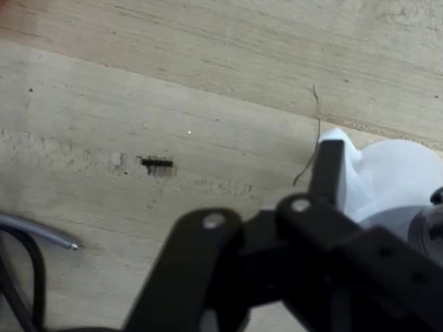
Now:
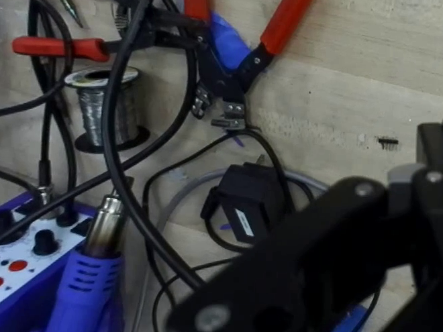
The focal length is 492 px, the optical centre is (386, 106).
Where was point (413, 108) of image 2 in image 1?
[193, 116]
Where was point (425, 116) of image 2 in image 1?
[212, 126]
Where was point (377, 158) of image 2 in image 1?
[141, 188]
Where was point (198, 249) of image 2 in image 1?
out of view
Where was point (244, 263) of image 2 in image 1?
on the gripper
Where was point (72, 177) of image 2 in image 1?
out of view
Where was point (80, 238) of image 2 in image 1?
out of view
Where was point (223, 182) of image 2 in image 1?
out of view
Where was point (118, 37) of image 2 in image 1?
out of view
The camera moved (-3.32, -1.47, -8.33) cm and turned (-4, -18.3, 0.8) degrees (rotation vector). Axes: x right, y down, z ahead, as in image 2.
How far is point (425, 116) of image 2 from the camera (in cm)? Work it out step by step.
In image 1: (212, 126)
Lens distortion: small
Corrected for the turn = (212, 126) rotated by (4, 18.3, -0.8) degrees = (376, 92)
Parallax in x = 376 - 425 = -49 px
Pixels from centre = 376 - 386 = -10 px
Depth = (focal length * move right - pixels from centre * move ahead) / parallax = (492 * (-3.32) - (-10) * (-8.33)) / (-49) = (-1633.44 - 83.3) / (-49) = -1716.74 / (-49) = 35.0 cm
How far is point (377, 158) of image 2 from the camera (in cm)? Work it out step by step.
In image 1: (141, 188)
Lens distortion: small
Corrected for the turn = (141, 188) rotated by (4, 18.3, -0.8) degrees = (317, 149)
Parallax in x = 317 - 377 = -60 px
Pixels from centre = 317 - 386 = -69 px
Depth = (focal length * move right - pixels from centre * move ahead) / parallax = (492 * (-3.32) - (-69) * (-8.33)) / (-60) = (-1633.44 - 574.77) / (-60) = -2208.21 / (-60) = 36.8 cm
